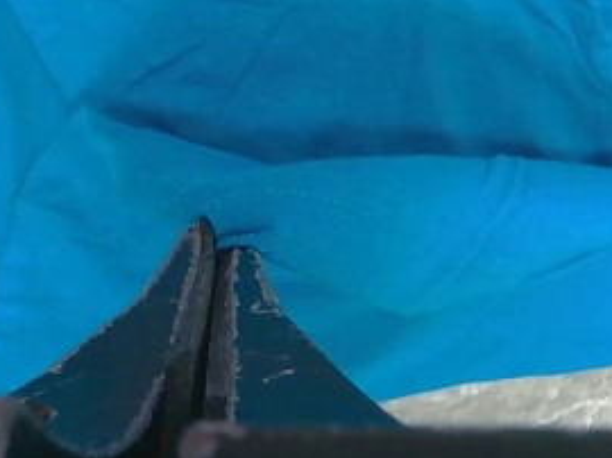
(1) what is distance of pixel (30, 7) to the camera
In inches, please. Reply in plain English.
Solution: The estimated depth of pixel (30, 7) from the camera is 10.6 in.
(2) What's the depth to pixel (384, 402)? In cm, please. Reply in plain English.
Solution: The range from the camera to pixel (384, 402) is 34.0 cm.
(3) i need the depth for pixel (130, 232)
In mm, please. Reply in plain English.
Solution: The camera sees pixel (130, 232) at a depth of 289 mm.
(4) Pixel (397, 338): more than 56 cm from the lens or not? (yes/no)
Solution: No.
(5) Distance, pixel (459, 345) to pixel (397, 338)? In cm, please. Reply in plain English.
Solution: The Euclidean distance from pixel (459, 345) to pixel (397, 338) measures 2.5 cm.
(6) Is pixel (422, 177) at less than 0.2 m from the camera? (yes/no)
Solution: No.
